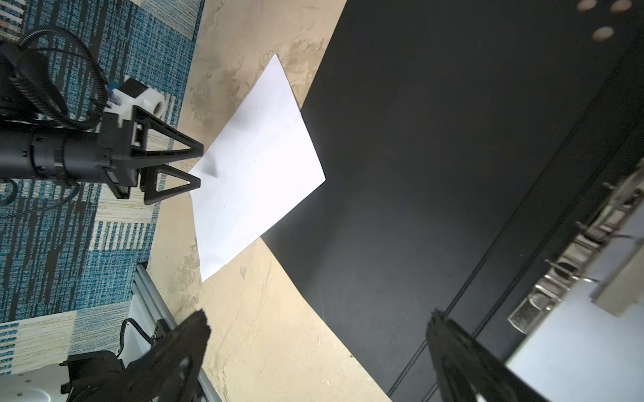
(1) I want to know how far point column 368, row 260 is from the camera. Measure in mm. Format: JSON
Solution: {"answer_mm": 207}
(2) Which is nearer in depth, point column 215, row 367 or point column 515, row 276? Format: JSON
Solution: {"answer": "point column 515, row 276"}
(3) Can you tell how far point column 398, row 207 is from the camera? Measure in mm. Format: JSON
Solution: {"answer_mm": 195}
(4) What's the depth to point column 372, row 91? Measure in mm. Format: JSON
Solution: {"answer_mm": 224}
